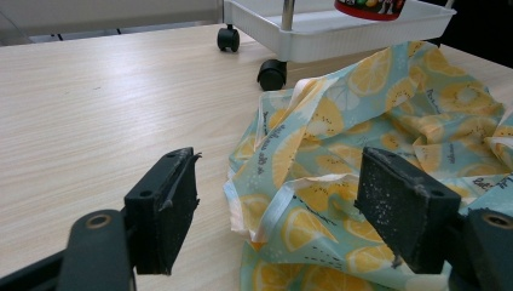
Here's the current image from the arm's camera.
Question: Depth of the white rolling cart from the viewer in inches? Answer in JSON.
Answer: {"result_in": 17.1}

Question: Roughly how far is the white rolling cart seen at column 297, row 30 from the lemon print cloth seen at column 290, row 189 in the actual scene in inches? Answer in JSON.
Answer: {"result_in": 14.3}

